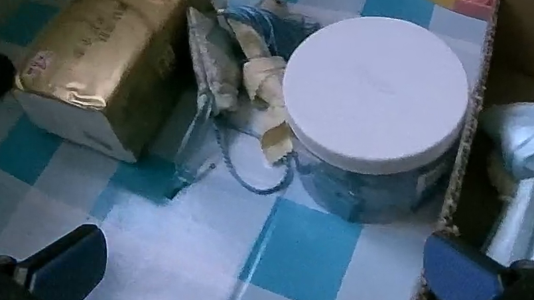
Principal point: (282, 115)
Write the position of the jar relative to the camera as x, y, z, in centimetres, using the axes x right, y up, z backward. (5.2, 1.4, -24.1)
